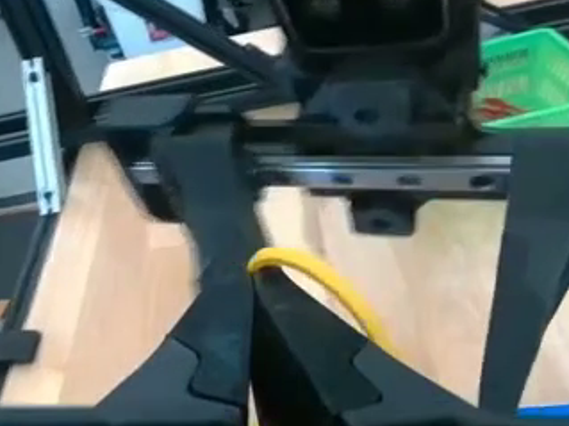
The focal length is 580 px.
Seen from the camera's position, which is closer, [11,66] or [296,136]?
[296,136]

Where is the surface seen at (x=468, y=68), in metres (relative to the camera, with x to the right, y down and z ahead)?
(0.054, -0.044, 0.182)

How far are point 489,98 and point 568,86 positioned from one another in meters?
0.06

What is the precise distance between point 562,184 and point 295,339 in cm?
10.0

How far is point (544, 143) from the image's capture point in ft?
0.49

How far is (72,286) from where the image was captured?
440mm

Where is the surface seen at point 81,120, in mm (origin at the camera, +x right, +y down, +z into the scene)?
(-212, -96, 576)

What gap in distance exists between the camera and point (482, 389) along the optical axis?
0.461 ft

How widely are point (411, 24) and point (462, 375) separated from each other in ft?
0.79

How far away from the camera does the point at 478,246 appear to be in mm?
413

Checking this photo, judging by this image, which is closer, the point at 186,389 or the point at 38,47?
the point at 186,389

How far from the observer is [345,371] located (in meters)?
0.07

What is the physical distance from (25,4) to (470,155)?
1.488 feet

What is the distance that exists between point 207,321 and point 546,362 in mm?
313

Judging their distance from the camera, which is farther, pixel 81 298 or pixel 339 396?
pixel 81 298

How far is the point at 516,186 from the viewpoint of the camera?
0.505ft

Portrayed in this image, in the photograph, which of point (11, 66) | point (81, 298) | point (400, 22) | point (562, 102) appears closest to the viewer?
point (400, 22)

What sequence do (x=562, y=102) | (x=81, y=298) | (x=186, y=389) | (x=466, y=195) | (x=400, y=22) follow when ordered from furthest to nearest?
(x=562, y=102) > (x=81, y=298) > (x=466, y=195) > (x=400, y=22) > (x=186, y=389)

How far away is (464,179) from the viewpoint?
0.18 m

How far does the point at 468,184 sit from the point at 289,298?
0.11 meters

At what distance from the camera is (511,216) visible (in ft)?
0.51

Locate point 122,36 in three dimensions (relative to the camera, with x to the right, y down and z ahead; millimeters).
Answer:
(-632, -688, 2162)

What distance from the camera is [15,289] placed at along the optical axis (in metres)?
0.44
